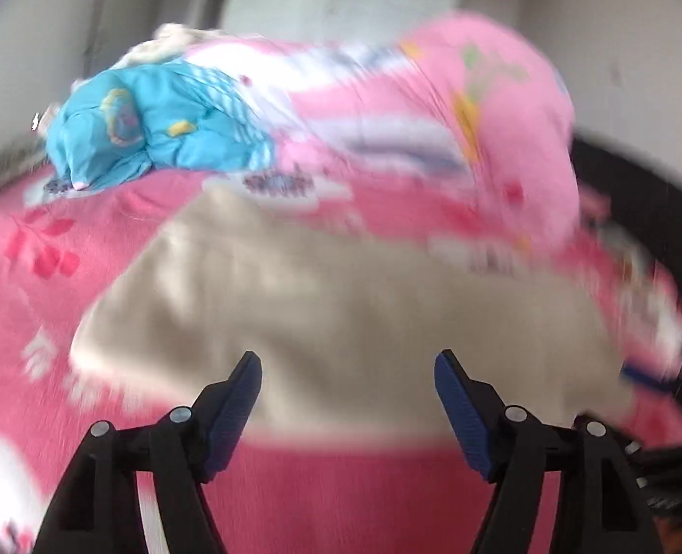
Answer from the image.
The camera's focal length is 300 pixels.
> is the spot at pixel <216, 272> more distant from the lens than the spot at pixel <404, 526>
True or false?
true
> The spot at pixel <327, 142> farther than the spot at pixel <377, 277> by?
11.7 inches
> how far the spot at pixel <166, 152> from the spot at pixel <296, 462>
22.2 inches
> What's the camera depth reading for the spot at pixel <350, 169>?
22.8 inches
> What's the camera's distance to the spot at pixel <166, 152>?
18.5 inches
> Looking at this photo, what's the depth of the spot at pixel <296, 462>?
5.6 inches
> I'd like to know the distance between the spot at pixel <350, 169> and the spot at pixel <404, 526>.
22.8 inches
